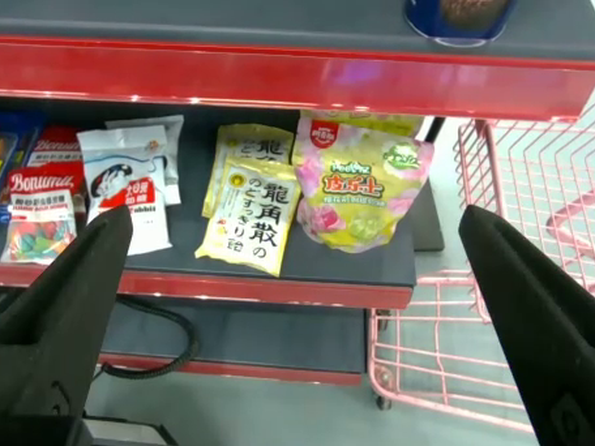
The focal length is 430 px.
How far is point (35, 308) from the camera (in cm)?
8.5
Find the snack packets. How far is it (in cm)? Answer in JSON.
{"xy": [249, 196], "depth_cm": 68.0}
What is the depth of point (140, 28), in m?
0.280
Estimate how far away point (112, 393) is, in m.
1.032
